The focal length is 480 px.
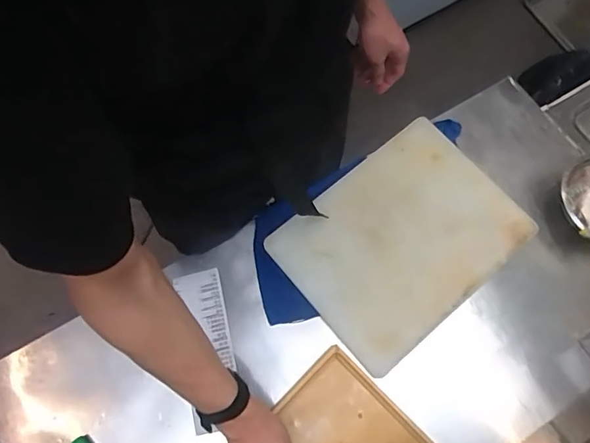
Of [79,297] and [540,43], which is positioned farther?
[540,43]

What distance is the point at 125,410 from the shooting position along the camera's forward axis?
2.381 ft

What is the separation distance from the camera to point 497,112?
92.8 cm

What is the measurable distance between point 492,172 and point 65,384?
0.805 metres

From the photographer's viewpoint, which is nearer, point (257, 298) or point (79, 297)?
point (79, 297)

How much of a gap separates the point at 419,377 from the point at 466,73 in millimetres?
1455

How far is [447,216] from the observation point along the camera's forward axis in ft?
2.753

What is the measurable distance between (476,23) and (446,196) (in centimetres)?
141.3

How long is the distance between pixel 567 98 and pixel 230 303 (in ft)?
2.590

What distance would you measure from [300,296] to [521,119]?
0.553m

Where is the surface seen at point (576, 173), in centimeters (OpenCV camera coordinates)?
(51.6, -8.8, 87.0)

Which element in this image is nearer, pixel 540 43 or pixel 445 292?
pixel 445 292

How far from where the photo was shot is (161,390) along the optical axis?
2.420 ft

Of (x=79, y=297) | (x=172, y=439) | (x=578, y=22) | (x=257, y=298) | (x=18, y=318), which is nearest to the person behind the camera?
(x=79, y=297)

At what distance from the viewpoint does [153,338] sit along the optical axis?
463 mm

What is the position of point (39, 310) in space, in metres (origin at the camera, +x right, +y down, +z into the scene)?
(-0.798, 0.278, 1.483)

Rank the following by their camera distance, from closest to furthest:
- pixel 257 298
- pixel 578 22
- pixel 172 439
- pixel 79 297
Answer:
1. pixel 79 297
2. pixel 172 439
3. pixel 257 298
4. pixel 578 22

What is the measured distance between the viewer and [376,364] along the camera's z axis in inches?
29.46

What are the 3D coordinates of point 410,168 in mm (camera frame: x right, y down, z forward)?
(210, -96, 861)

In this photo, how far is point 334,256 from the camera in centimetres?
80.3

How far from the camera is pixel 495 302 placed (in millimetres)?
826

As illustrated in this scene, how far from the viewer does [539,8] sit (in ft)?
6.246

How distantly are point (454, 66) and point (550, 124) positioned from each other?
1100 mm
